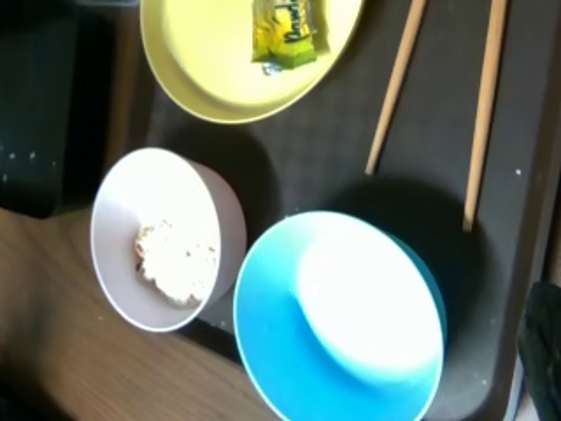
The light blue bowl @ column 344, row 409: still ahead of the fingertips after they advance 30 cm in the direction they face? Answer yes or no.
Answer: no
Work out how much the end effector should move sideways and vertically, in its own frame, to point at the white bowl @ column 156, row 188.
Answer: left 5.3 cm, then down 14.0 cm
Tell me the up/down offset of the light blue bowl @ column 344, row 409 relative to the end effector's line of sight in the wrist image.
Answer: down 20.3 cm
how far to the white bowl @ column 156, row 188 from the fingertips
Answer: 32.1 cm
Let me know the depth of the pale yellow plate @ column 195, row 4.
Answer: 42.2 cm
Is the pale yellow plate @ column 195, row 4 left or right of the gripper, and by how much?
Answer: left 2.7 cm
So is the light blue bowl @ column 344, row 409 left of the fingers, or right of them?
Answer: right
